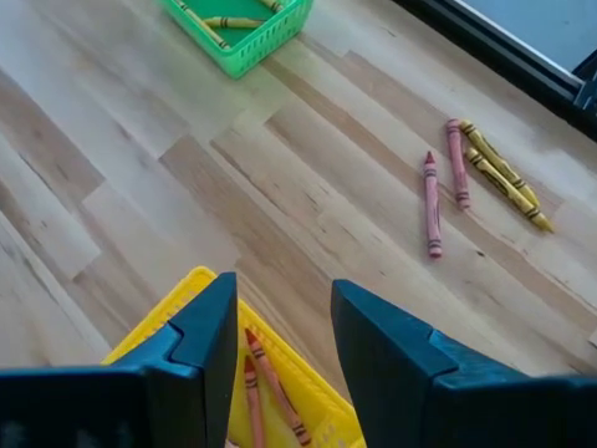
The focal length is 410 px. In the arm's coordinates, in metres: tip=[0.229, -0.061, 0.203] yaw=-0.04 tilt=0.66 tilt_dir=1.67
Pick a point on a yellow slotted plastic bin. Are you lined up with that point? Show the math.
Yellow slotted plastic bin: at (336, 423)
Spot straight below the gripper: (299, 329)
Gap right in the picture: about 0.024 m
Gap up in the picture: about -0.063 m
Picture right, in the arm's axes = (cos(yaw), sin(yaw)) = (cos(-0.04), sin(-0.04)) = (0.999, -0.040)
Picture up, in the arm's axes = (-sin(yaw), cos(yaw)) = (0.040, 0.999)
Move = gap right * picture right + gap up * picture up = 0.024 * (0.999, -0.040) + (-0.063) * (0.040, 0.999) = (0.021, -0.064) m
Target = tip + move = (0.229, -0.061) + (0.021, -0.064) = (0.250, -0.125) m
Length of the move = sqrt(0.021^2 + (-0.064)^2) = 0.067 m
Lined up (within 0.02 m)? 0.067 >= 0.02, so no
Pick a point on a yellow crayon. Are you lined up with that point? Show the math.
Yellow crayon: at (529, 209)
Spot straight below the gripper: (299, 329)
Gap right in the picture: about 0.186 m
Gap up in the picture: about 0.094 m
Picture right, in the arm's axes = (cos(yaw), sin(yaw)) = (cos(-0.04), sin(-0.04)) = (0.999, -0.040)
Picture up, in the arm's axes = (-sin(yaw), cos(yaw)) = (0.040, 0.999)
Move = gap right * picture right + gap up * picture up = 0.186 * (0.999, -0.040) + 0.094 * (0.040, 0.999) = (0.190, 0.086) m
Target = tip + move = (0.229, -0.061) + (0.190, 0.086) = (0.419, 0.025) m
Length of the move = sqrt(0.190^2 + 0.086^2) = 0.209 m
Lined up (within 0.02 m)? 0.209 >= 0.02, so no
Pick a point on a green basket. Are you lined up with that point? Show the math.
Green basket: at (253, 42)
Spot straight below the gripper: (299, 329)
Gap right in the picture: about -0.033 m
Gap up in the picture: about 0.230 m
Picture right, in the arm's axes = (cos(yaw), sin(yaw)) = (cos(-0.04), sin(-0.04)) = (0.999, -0.040)
Picture up, in the arm's axes = (-sin(yaw), cos(yaw)) = (0.040, 0.999)
Move = gap right * picture right + gap up * picture up = -0.033 * (0.999, -0.040) + 0.230 * (0.040, 0.999) = (-0.024, 0.231) m
Target = tip + move = (0.229, -0.061) + (-0.024, 0.231) = (0.205, 0.170) m
Length of the move = sqrt((-0.024)^2 + 0.231^2) = 0.232 m
Lined up (within 0.02 m)? 0.232 >= 0.02, so no
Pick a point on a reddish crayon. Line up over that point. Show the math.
Reddish crayon: at (429, 167)
Spot straight below the gripper: (299, 329)
Gap right in the picture: about 0.112 m
Gap up in the picture: about 0.132 m
Picture right, in the arm's axes = (cos(yaw), sin(yaw)) = (cos(-0.04), sin(-0.04)) = (0.999, -0.040)
Picture up, in the arm's axes = (-sin(yaw), cos(yaw)) = (0.040, 0.999)
Move = gap right * picture right + gap up * picture up = 0.112 * (0.999, -0.040) + 0.132 * (0.040, 0.999) = (0.117, 0.127) m
Target = tip + move = (0.229, -0.061) + (0.117, 0.127) = (0.346, 0.066) m
Length of the move = sqrt(0.117^2 + 0.127^2) = 0.173 m
Lined up before the move (within 0.02 m)? 0.173 >= 0.02, so no
